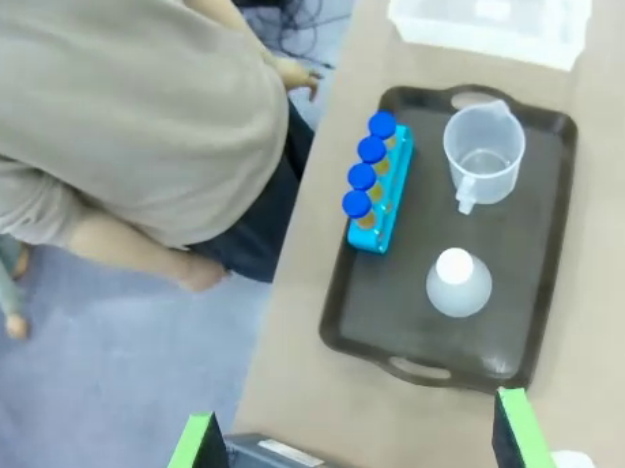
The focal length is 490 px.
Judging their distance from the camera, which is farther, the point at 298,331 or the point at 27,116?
the point at 298,331

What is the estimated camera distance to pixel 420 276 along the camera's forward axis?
2.132 ft

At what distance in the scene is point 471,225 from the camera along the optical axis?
64.4 centimetres

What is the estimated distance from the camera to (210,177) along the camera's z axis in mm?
695

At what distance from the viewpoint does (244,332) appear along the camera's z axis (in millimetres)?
1694

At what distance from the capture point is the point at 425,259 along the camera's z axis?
654 mm

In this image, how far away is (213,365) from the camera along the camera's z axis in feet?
5.582

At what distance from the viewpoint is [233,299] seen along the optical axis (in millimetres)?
1742

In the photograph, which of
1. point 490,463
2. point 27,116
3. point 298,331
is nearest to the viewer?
point 27,116

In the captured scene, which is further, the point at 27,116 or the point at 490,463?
the point at 490,463

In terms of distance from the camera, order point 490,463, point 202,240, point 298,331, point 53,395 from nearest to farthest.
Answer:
point 490,463
point 298,331
point 202,240
point 53,395

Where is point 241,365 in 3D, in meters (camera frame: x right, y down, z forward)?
(-0.246, 0.453, 1.663)

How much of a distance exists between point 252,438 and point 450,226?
1.292 feet

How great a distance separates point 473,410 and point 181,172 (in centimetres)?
49.7

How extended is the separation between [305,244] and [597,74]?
51.6cm

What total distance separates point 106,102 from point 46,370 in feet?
6.282

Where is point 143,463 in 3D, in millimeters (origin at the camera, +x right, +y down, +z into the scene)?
(-660, 878, 1698)

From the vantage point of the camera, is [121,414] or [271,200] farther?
[121,414]

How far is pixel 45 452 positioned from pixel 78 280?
0.816 meters

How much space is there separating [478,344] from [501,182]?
208 millimetres

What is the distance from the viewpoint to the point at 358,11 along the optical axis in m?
0.794

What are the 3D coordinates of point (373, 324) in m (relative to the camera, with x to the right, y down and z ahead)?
(0.083, 0.121, 0.655)

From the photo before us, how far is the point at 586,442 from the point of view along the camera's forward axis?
527 millimetres
